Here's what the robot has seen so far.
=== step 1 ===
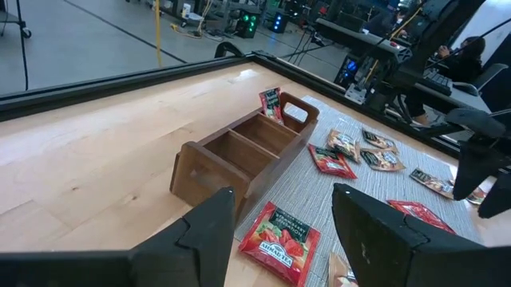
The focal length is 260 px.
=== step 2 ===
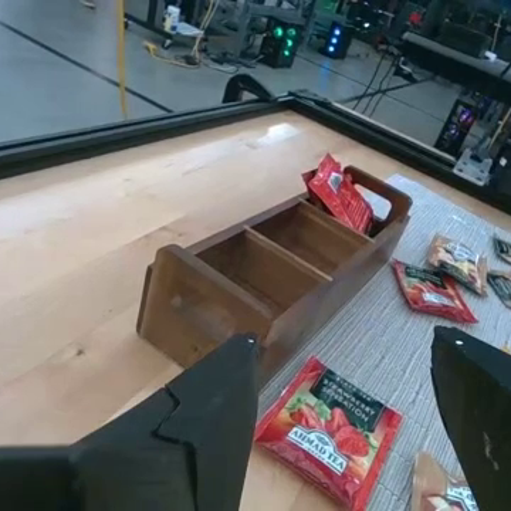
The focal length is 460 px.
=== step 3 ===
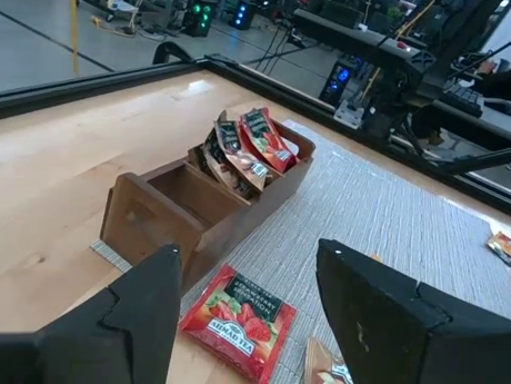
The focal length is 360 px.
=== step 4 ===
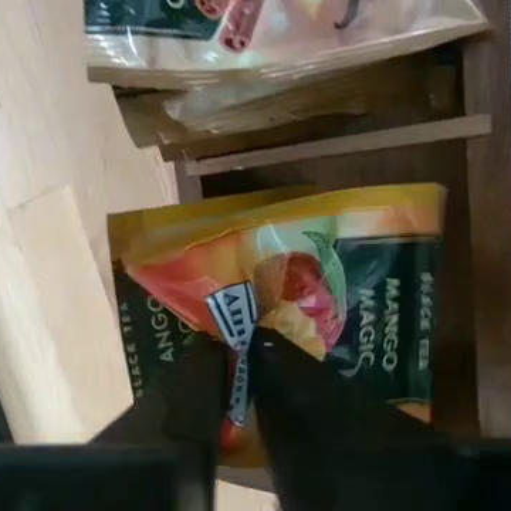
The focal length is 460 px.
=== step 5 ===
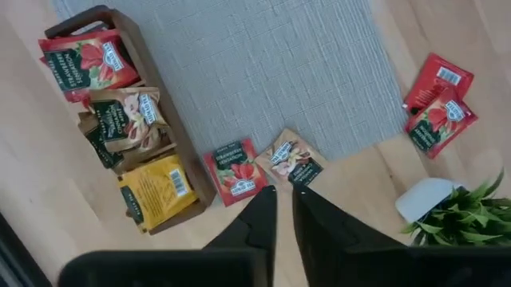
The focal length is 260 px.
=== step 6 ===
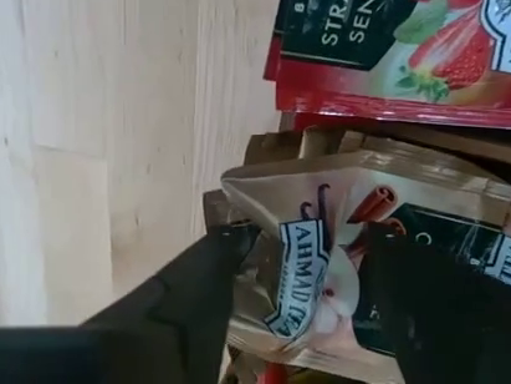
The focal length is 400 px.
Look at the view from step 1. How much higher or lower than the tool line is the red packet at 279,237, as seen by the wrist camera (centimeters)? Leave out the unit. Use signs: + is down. +11.3
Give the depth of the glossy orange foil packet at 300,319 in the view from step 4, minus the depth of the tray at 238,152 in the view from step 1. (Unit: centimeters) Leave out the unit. -20.0
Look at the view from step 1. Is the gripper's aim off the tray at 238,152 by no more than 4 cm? No.
